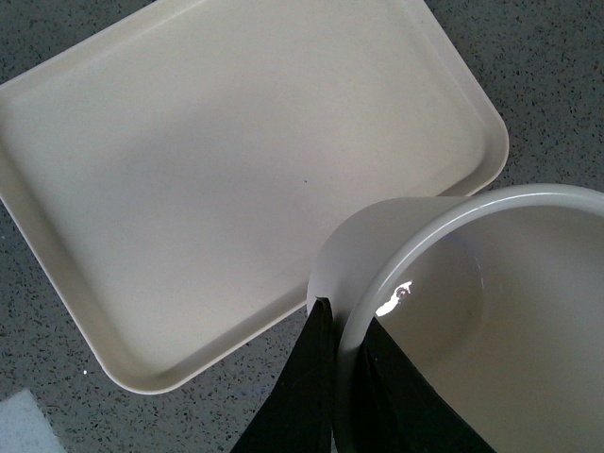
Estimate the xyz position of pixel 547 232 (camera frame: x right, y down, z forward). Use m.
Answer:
(0.078, 0.000, 0.119)

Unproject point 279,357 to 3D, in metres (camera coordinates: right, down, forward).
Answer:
(-0.014, 0.080, 0.240)

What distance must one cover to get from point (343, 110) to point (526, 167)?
0.442 ft

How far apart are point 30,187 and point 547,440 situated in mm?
297

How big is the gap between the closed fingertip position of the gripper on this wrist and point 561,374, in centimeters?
8.8

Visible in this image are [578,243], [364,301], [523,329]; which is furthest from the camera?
[523,329]

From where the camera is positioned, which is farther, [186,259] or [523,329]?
[186,259]

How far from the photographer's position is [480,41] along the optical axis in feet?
0.900

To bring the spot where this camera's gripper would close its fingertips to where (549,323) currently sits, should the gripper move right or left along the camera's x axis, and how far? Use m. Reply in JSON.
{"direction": "right", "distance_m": 0.080}

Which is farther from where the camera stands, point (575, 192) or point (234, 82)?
point (234, 82)

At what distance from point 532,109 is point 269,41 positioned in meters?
0.195

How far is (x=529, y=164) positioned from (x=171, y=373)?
27.9 cm

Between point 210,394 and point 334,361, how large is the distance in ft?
0.604

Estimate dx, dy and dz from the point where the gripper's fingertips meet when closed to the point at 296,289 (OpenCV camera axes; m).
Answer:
(-0.012, 0.015, 0.141)

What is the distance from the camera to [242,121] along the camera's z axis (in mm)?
255

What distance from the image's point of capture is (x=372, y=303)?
7.6 cm

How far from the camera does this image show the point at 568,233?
110 millimetres

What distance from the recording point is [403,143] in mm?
260

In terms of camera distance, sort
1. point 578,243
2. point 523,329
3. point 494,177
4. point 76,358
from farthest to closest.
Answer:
point 494,177, point 76,358, point 523,329, point 578,243

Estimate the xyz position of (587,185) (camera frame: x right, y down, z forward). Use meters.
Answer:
(0.203, -0.033, 0.264)

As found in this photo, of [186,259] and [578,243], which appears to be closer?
[578,243]

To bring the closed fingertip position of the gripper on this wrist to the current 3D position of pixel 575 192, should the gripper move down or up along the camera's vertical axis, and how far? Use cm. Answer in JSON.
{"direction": "up", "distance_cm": 3.0}

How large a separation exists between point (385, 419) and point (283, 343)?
185mm

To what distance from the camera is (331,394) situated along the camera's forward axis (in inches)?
2.66

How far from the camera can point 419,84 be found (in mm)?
266

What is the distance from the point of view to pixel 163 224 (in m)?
0.244

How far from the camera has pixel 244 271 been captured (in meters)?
0.243
